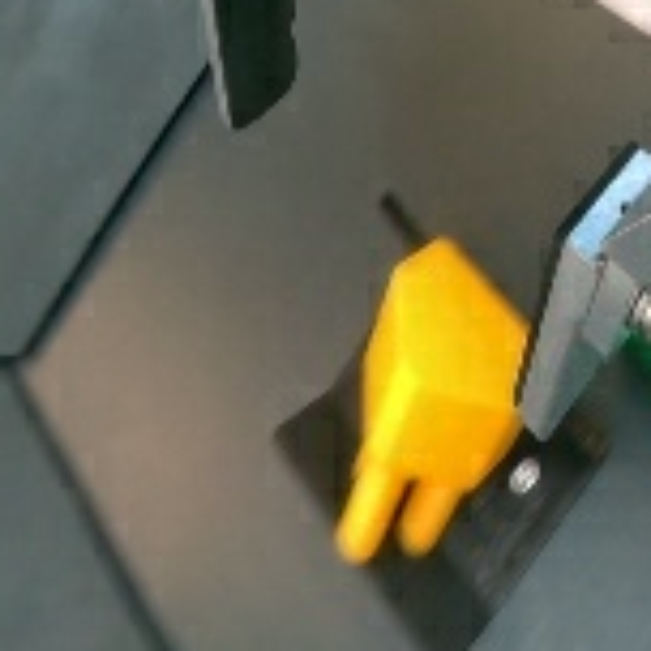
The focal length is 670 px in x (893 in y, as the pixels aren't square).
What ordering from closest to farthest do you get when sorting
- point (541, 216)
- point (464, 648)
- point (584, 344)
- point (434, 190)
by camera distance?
point (584, 344) < point (464, 648) < point (541, 216) < point (434, 190)

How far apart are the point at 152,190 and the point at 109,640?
203 mm

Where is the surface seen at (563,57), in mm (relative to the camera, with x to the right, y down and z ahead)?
(123, -104, 342)

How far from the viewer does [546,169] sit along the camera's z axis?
0.337 metres

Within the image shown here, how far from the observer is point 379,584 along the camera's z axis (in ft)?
0.992

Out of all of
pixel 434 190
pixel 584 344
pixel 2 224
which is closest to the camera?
pixel 584 344

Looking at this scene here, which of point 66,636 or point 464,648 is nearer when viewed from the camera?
point 464,648

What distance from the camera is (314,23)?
401mm

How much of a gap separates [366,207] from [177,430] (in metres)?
0.147

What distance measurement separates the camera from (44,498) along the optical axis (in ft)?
1.331

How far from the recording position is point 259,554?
366 mm

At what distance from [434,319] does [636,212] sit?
150 millimetres

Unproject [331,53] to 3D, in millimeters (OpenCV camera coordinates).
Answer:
(4, -119, 393)

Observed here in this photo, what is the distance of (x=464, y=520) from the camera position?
0.320m

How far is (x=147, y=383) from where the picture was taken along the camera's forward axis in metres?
0.409

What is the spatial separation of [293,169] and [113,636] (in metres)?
0.222

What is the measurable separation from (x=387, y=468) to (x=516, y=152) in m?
0.158

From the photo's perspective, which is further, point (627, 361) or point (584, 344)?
point (627, 361)

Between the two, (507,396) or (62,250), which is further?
(62,250)

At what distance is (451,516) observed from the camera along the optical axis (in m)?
0.323

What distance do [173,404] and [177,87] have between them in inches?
5.74

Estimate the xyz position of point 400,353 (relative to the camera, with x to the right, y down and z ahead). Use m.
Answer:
(0.027, 0.008, 0.239)

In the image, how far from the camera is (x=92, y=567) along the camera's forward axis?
1.279 feet
